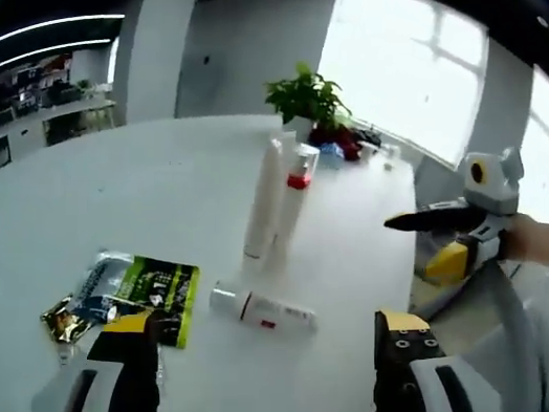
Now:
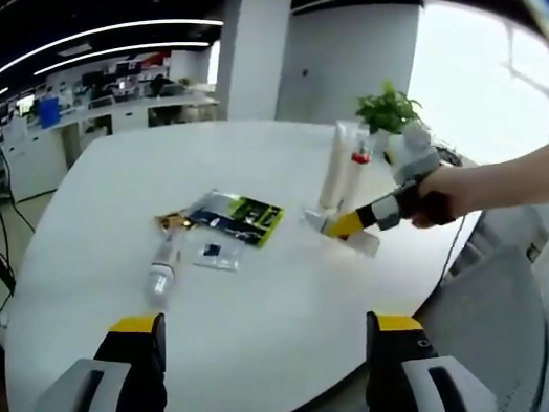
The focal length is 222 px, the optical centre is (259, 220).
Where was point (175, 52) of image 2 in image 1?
[76, 53]
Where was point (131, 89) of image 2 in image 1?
[32, 100]
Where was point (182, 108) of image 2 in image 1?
[81, 114]
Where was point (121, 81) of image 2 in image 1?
[21, 92]
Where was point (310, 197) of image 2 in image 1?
[229, 232]
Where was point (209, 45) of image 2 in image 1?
[110, 41]
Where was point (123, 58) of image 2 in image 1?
[26, 65]
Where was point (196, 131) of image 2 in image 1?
[84, 148]
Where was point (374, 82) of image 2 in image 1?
[281, 65]
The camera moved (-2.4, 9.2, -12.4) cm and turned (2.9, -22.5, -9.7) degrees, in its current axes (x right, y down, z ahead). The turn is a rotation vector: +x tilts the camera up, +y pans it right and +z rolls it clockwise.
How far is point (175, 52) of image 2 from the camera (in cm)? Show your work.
Match in image 1: (76, 53)
Lens distortion: too large to triangulate
Depth ≈ 386.5 cm
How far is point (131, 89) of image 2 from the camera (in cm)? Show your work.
Match in image 1: (32, 100)
Lens distortion: too large to triangulate
Depth ≈ 358.0 cm
